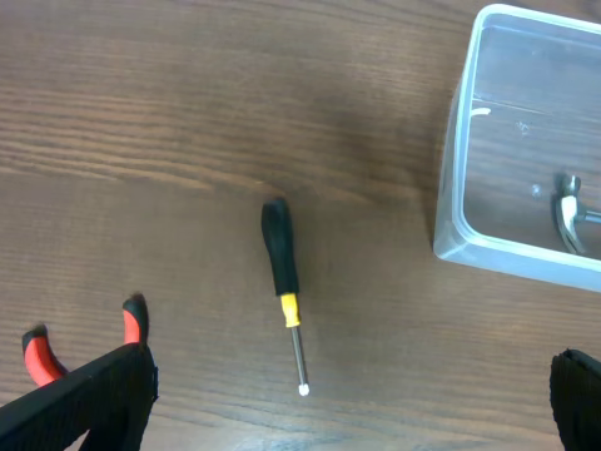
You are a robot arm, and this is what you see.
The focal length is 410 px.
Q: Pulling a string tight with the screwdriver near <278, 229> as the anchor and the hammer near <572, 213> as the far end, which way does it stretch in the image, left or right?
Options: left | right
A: right
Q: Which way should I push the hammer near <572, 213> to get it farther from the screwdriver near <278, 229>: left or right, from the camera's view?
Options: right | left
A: right
